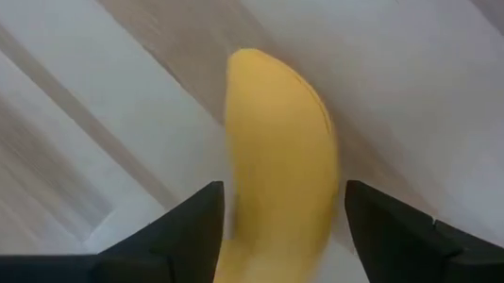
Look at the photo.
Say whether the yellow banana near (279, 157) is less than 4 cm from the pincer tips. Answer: Yes.
